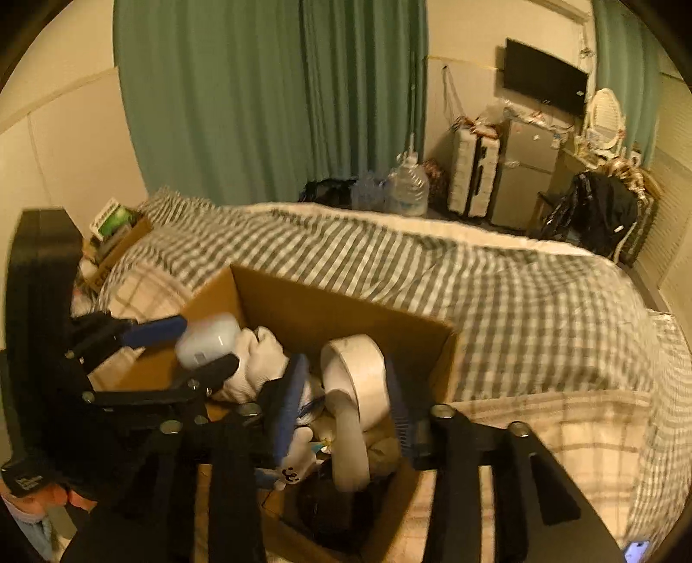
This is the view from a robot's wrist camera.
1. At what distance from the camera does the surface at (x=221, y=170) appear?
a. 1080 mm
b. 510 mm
a
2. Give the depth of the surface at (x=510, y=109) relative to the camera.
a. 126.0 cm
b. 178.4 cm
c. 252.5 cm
a
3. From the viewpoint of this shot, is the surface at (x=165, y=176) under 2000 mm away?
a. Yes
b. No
a
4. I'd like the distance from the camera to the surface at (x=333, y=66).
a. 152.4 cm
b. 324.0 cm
a
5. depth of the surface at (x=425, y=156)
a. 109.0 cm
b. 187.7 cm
b
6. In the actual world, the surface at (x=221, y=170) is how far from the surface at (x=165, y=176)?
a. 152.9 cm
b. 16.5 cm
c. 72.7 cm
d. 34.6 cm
d
